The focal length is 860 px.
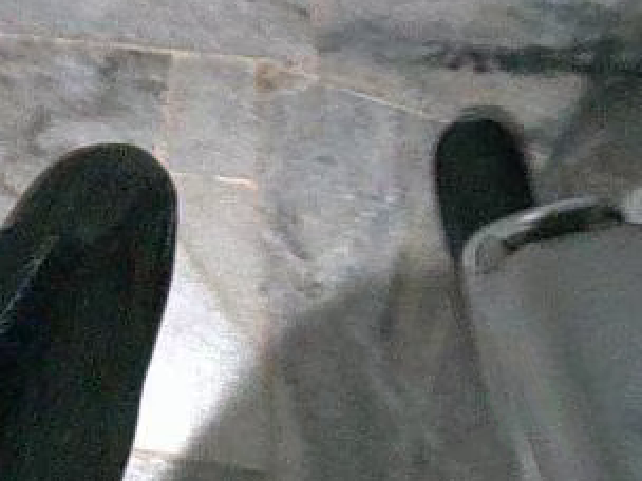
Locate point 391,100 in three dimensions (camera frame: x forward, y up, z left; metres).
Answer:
(0.608, 0.101, -0.051)

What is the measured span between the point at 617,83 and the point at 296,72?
0.756ft

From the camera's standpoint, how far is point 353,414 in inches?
25.77

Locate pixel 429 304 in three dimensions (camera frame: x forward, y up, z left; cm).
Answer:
(63.2, -4.7, -8.0)

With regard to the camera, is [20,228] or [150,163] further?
[150,163]

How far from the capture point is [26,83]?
2.084 ft

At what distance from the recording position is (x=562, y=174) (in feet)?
1.99

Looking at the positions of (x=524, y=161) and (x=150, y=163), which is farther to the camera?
(x=524, y=161)

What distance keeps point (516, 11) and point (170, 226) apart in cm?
53.3

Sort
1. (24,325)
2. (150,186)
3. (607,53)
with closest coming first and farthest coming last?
(24,325) → (150,186) → (607,53)

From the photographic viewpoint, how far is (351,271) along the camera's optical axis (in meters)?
0.63

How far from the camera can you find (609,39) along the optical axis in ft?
1.92

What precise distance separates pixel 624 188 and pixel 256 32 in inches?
11.34

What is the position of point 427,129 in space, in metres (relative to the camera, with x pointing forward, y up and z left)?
(0.609, 0.080, -0.077)

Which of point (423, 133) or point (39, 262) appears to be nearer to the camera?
point (39, 262)

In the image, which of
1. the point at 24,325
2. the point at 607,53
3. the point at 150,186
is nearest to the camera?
the point at 24,325

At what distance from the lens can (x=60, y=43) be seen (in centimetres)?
62.6

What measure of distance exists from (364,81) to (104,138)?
0.19m

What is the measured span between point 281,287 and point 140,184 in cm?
55.0

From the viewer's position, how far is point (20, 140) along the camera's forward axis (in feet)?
2.12

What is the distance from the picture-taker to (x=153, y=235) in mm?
96

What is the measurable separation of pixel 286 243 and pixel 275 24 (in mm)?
159

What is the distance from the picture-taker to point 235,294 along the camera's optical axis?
64.8 centimetres
